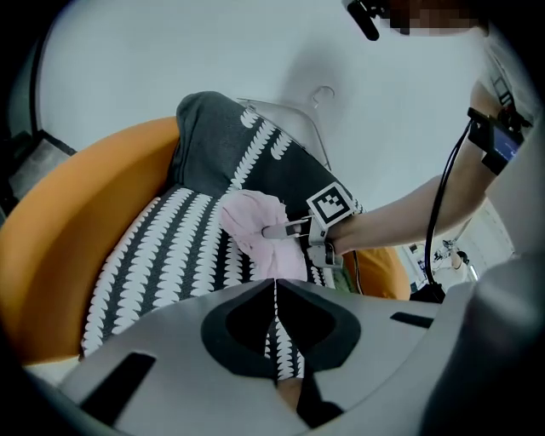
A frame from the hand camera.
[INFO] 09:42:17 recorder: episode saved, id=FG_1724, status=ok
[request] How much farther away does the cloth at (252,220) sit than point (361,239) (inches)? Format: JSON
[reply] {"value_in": 2.8}
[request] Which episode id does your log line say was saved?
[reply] The saved episode id is FG_1724.
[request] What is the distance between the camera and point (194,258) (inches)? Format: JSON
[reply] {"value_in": 10.2}
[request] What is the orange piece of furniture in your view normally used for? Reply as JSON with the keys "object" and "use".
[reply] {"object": "orange chair", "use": "sitting on"}
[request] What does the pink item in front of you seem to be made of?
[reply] It seems to be made of soft fabric.
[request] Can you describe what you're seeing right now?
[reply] A hand-held gripper with a square black-and-white marker is at a pink cloth on a chair with black-and-white patterned cushions, while part of someone's arm reaches in from the right.
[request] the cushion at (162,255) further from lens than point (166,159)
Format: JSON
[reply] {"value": false}
